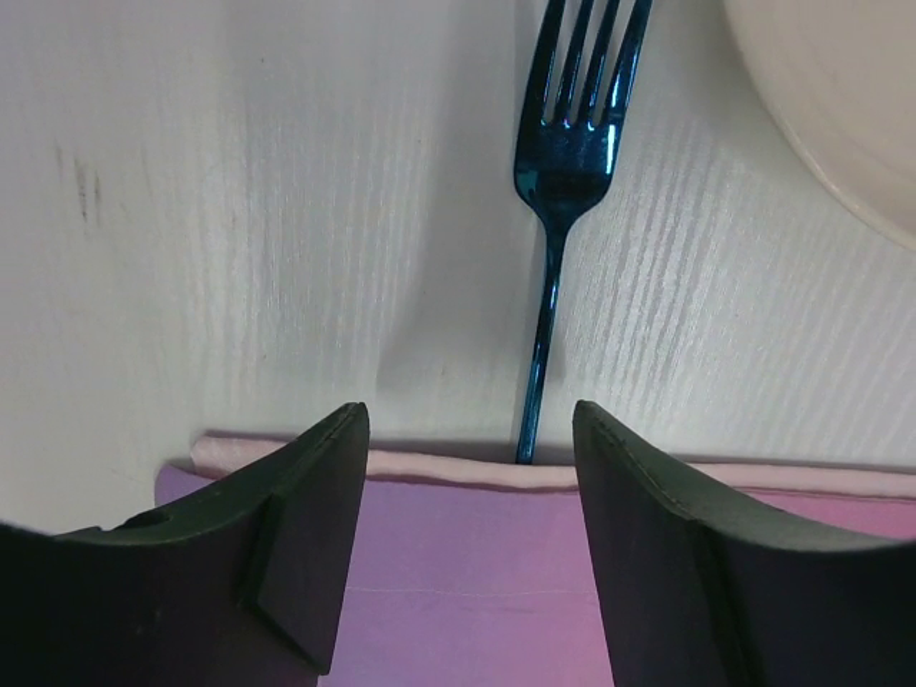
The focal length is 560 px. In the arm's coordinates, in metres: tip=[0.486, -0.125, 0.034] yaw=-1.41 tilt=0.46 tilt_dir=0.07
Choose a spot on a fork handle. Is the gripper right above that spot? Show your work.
Fork handle: pixel (554, 236)
Spot straight below the gripper: (467, 397)
Offset right in the image ~ 0.022 m
Offset up in the image ~ 0.046 m
Image right, in the arm's axes = (cos(yaw), sin(yaw)) = (cos(-1.41), sin(-1.41)) = (0.160, -0.987)
Image up, in the arm's axes = (-sin(yaw), cos(yaw)) = (0.987, 0.160)
Move = offset right * image right + offset up * image up = 0.022 * (0.160, -0.987) + 0.046 * (0.987, 0.160) = (0.049, -0.014) m
New position = tip + move = (0.486, -0.125) + (0.049, -0.014) = (0.535, -0.139) m
Distance to move = sqrt(0.049**2 + (-0.014)**2) = 0.051 m
Lined up (within 0.02 m)? 0.051 >= 0.02, so no
